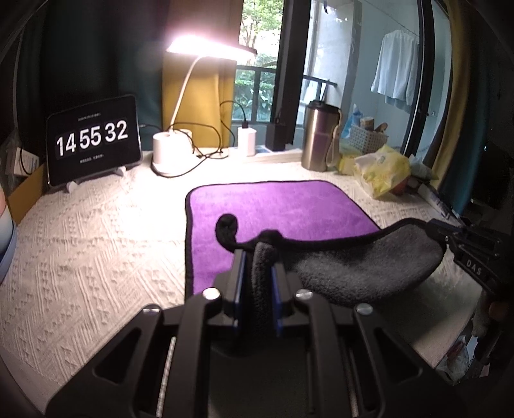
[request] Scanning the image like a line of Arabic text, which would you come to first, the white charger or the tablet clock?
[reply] the white charger
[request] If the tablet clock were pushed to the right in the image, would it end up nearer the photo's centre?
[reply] yes
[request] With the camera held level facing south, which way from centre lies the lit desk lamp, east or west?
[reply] east
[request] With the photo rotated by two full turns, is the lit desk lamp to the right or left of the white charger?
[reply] left
